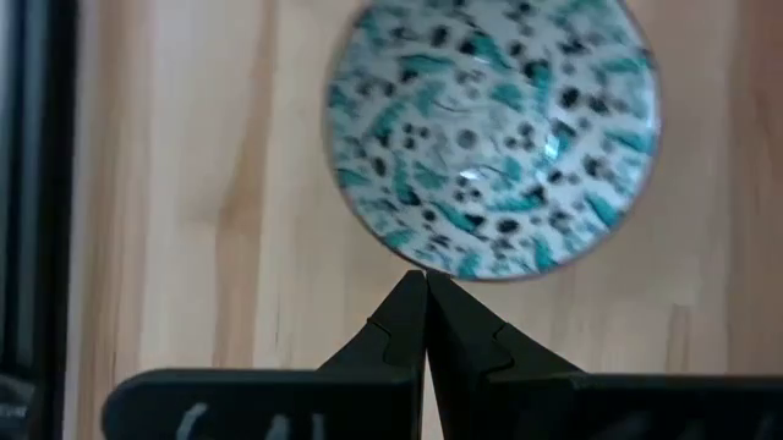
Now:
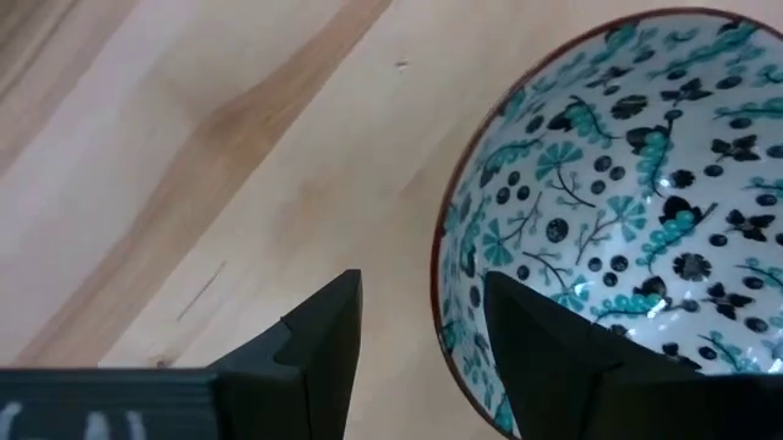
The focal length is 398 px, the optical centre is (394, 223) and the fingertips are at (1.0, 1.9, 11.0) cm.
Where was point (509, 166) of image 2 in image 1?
[398, 123]
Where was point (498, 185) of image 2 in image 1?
[400, 139]
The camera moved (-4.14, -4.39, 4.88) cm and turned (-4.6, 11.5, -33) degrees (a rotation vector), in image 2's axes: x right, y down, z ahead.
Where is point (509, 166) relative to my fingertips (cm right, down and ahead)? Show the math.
In image 1: (398, 123)
Lens distortion: small
Without the rotation = (398, 123) rotated by (4.6, -11.5, 33) degrees = (386, 86)
Disparity in x = 386 − 509 = -123 px
Pixels from centre = 386 − 394 = -8 px
Depth = (focal length × move right − pixels from centre × move ahead) ÷ disparity = (398 × (-4.14) − (-8) × 4.88) ÷ (-123) = (-1647.72 − (-39.04)) ÷ (-123) = -1608.68 ÷ (-123) = 13.1 cm
Right of the camera = (x − centre x) × depth ÷ focal length = (509 − 394) × 13.1 ÷ 398 = 3.8 cm
Down from the camera = (y − centre y) × depth ÷ focal length = (166 − 223) × 13.1 ÷ 398 = -1.9 cm
Offset = (right, down, depth) − fingertips = (3.8, -1.9, 13.1) − (1.0, 1.9, 11.0) = (2.8, -3.8, 2.1) cm
Between the fingers? no
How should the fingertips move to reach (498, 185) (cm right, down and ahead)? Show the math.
In image 1: (400, 139)
Lens distortion: small
Without the rotation = (400, 139) rotated by (4.6, -11.5, 33) degrees = (379, 101)
Disparity in x = 379 − 498 = -119 px
Pixels from centre = 379 − 394 = -15 px
Depth = (focal length × move right − pixels from centre × move ahead) ÷ disparity = (398 × (-4.14) − (-15) × 4.88) ÷ (-119) = (-1647.72 − (-73.2)) ÷ (-119) = -1574.52 ÷ (-119) = 13.2 cm
Right of the camera = (x − centre x) × depth ÷ focal length = (498 − 394) × 13.2 ÷ 398 = 3.4 cm
Down from the camera = (y − centre y) × depth ÷ focal length = (185 − 223) × 13.2 ÷ 398 = -1.3 cm
Offset = (right, down, depth) − fingertips = (3.4, -1.3, 13.2) − (1.0, 1.9, 11.0) = (2.4, -3.2, 2.2) cm
Between the fingers? no
